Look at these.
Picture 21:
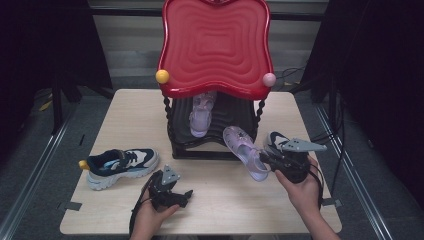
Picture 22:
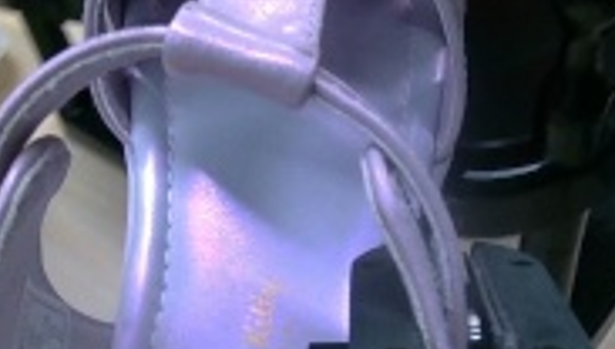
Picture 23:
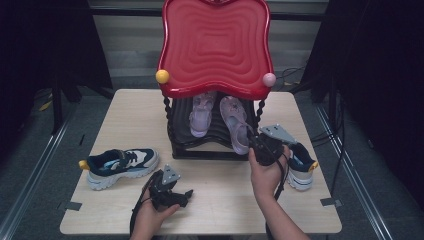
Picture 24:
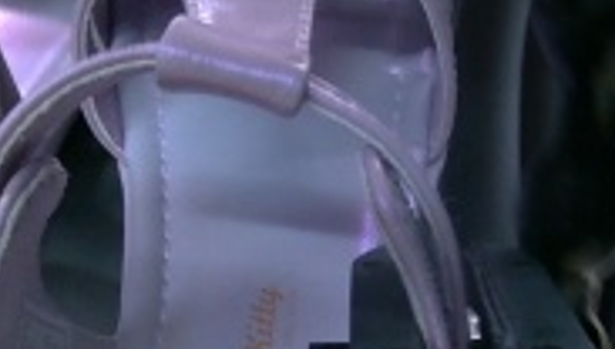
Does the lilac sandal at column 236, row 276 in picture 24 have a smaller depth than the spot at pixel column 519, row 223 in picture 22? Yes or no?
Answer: Yes.
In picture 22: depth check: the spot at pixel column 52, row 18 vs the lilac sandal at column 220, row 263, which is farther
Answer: The spot at pixel column 52, row 18.
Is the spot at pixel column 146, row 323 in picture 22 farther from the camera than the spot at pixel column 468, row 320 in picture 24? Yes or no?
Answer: Yes.
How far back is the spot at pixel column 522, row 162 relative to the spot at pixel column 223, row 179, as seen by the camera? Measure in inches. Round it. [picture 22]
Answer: 1 in.
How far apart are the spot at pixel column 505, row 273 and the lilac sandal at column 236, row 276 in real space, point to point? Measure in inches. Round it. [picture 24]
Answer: 2 in.
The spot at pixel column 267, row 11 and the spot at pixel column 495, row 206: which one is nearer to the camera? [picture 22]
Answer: The spot at pixel column 267, row 11.
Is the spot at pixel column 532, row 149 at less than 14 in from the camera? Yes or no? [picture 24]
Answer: Yes.
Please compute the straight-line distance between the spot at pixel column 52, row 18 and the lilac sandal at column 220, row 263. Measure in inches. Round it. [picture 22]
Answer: 6 in.
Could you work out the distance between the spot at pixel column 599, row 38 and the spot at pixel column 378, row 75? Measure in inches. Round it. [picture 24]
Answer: 3 in.
